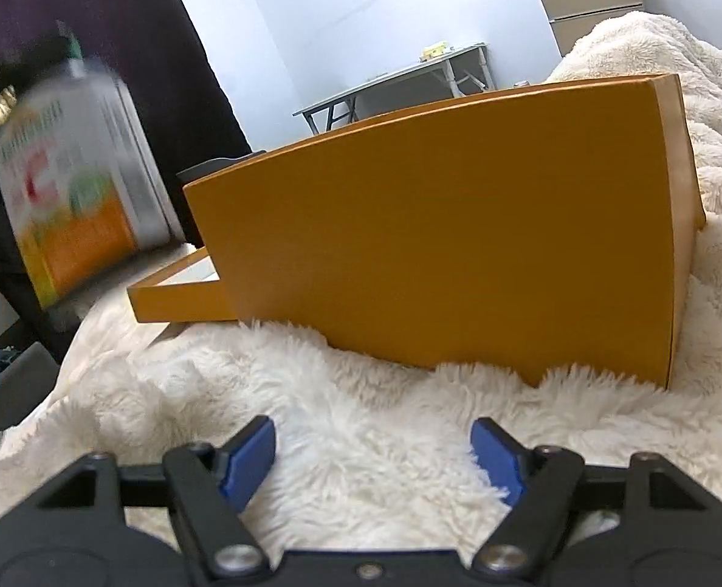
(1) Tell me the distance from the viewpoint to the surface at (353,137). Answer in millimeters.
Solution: 177
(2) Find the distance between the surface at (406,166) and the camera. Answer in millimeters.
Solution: 169
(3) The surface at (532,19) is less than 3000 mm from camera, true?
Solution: Yep.
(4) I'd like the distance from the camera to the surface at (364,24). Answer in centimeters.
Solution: 221.5
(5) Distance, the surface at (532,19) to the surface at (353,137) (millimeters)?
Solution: 2094
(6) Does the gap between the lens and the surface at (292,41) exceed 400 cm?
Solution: Nope.
